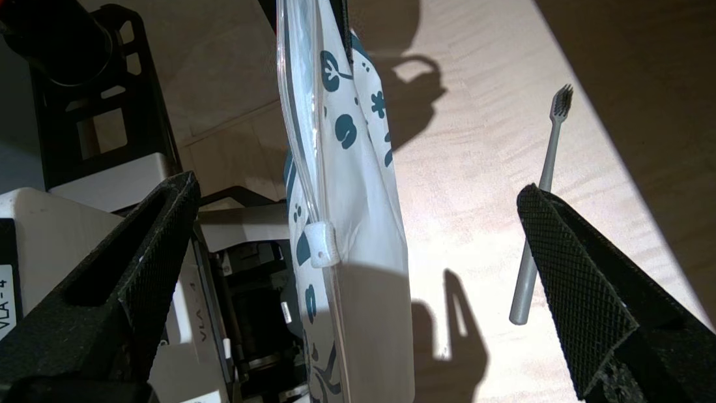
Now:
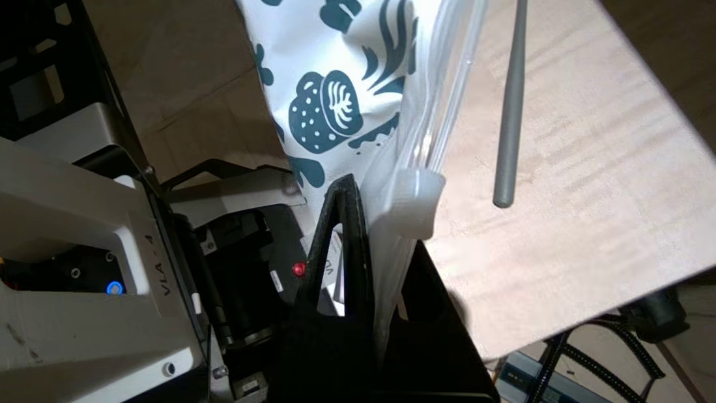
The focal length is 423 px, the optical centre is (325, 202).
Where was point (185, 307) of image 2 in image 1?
[217, 352]
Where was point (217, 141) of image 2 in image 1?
[241, 164]
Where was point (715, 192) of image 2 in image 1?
hidden
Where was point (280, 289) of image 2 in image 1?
[289, 320]
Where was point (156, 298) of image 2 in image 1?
[196, 345]
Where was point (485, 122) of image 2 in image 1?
[509, 246]
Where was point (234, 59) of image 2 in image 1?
[266, 87]
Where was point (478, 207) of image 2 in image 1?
[496, 321]
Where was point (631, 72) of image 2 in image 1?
[639, 221]
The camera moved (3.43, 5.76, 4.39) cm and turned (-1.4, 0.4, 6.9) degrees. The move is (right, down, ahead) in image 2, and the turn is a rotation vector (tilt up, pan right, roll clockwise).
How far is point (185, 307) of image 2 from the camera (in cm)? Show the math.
Same point in image 1: (217, 352)
Lens distortion: small
Without the rotation = (217, 352) rotated by (1.4, -0.4, -6.9) degrees = (233, 353)
Shift in x = 233 - 185 = 48 px
Pixels from centre = 233 - 325 = -92 px
Depth = (focal length · move right - pixels from centre · move ahead) / shift = (423 · 3.43 - (-92) · 4.39) / 48 = (1450.89 - (-403.88)) / 48 = 1854.77 / 48 = 38.6 cm
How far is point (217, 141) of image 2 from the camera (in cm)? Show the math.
Same point in image 1: (241, 164)
Lens distortion: small
Without the rotation = (241, 164) rotated by (1.4, -0.4, -6.9) degrees = (233, 164)
Shift in y = 164 - 141 = 23 px
Pixels from centre = 164 - 202 = -38 px
Depth = (focal length · move down - pixels from centre · move ahead) / shift = (423 · 5.76 - (-38) · 4.39) / 23 = (2436.48 - (-166.82)) / 23 = 2603.3 / 23 = 113.2 cm
